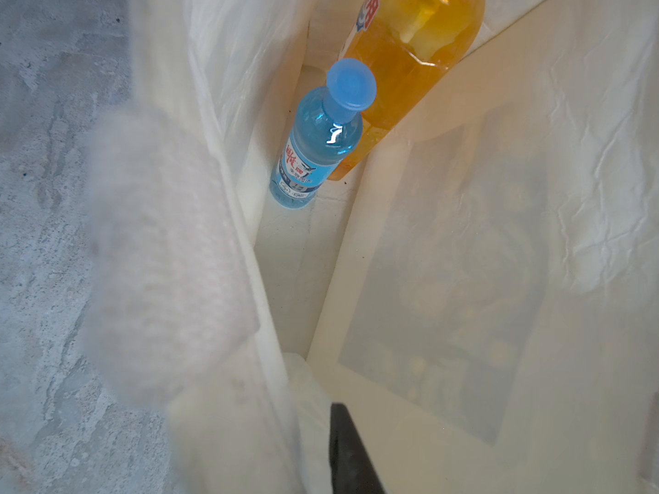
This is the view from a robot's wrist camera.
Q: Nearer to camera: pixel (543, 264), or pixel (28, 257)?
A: Pixel (543, 264) is closer to the camera.
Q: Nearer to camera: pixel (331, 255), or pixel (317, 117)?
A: Pixel (317, 117) is closer to the camera.
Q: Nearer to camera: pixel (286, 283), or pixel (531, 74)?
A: Pixel (531, 74) is closer to the camera.
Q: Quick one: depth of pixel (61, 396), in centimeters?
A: Depth: 24.4 cm.
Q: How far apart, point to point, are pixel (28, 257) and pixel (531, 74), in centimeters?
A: 41.8 cm
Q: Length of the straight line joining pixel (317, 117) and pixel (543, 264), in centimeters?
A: My estimate is 17.8 cm.
